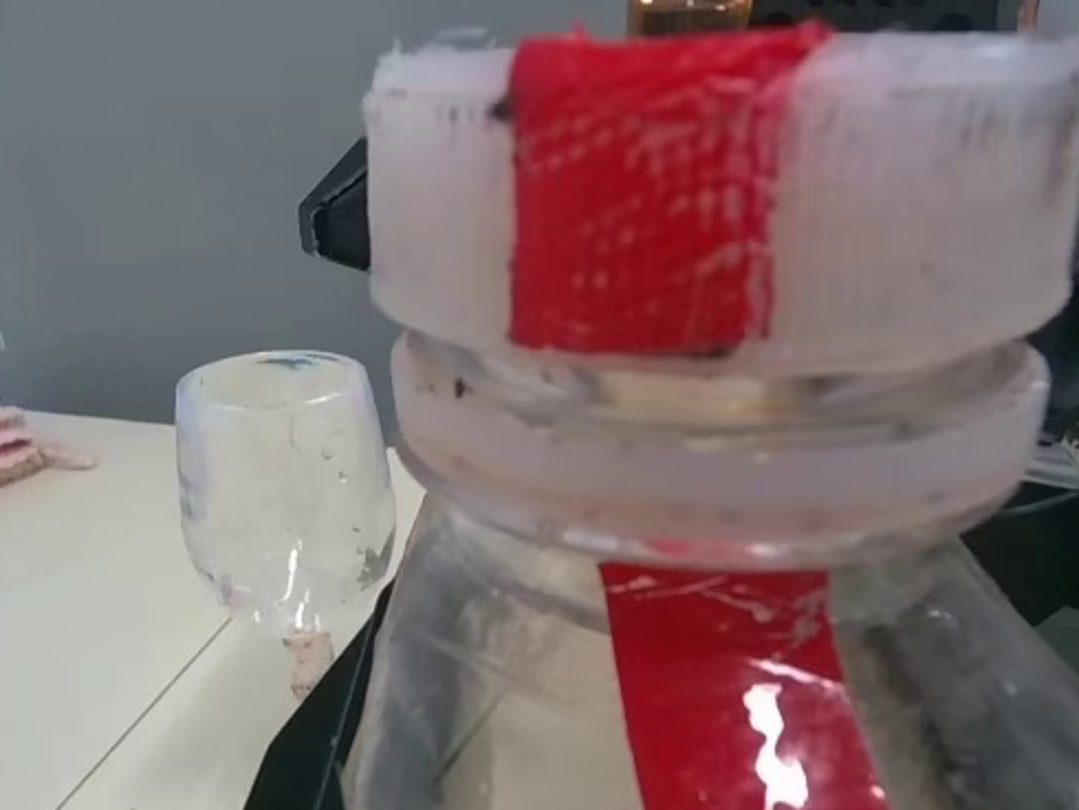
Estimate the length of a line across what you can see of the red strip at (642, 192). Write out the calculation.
Actual size ≈ 1.8 cm
Opposite edges: (515, 195), (773, 190)
Size in pixels = √((773 − 515)² + (195 − 190)²) = 258 px
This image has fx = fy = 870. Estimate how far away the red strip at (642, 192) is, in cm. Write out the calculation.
Depth = focal length × actual size ÷ size in pixels = 870 × 1.8 ÷ 258 = 6.1 cm
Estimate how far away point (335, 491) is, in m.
0.276
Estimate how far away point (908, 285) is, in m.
0.062
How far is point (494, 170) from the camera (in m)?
0.062
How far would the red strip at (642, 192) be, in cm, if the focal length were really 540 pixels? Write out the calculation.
Depth = focal length × actual size ÷ size in pixels = 540 × 1.8 ÷ 258 = 3.8 cm
